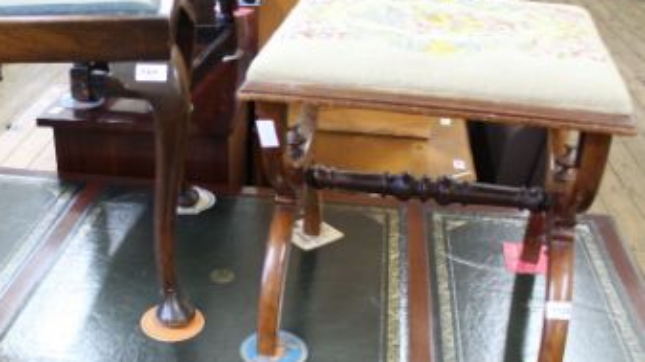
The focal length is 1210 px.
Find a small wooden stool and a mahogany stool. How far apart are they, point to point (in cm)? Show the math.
Small wooden stool: at (439, 83), depth ~ 141.7 cm
Mahogany stool: at (0, 31), depth ~ 147.7 cm
Offset in the image plane ~ 52.7 cm
Depth offset = 147.7 - 141.7 = 6.0 cm
Total distance = sqrt(offset in the image plane**2 + depth offset**2) = sqrt(52.7**2 + 6.0**2) = 53.0 cm
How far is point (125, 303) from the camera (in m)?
1.744
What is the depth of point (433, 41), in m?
1.482
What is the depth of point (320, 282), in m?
1.773
